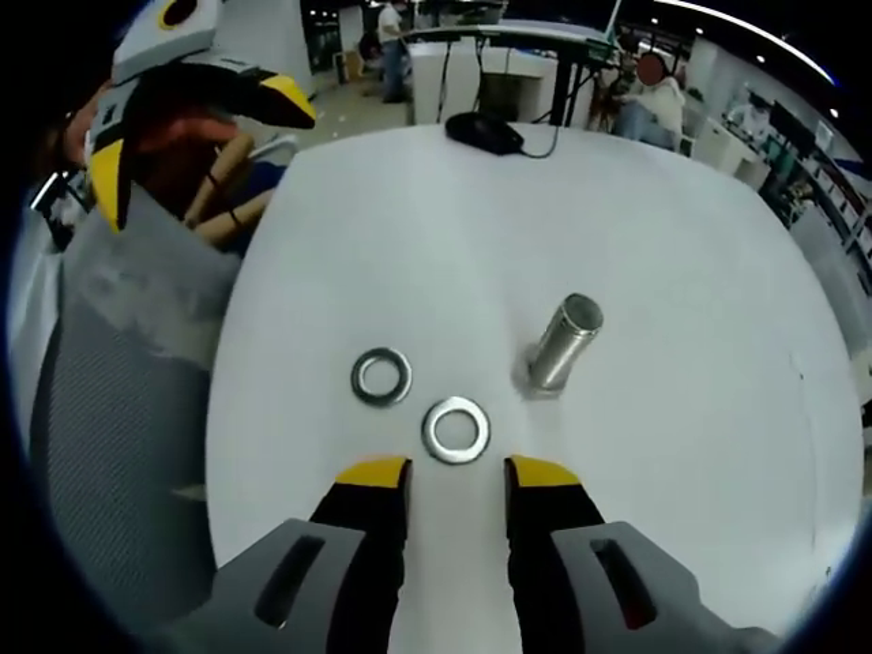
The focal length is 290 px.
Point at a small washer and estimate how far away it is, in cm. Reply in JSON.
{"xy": [455, 405], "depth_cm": 15.2}
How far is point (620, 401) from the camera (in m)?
0.149
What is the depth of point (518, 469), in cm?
9.3
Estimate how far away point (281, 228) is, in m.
0.240
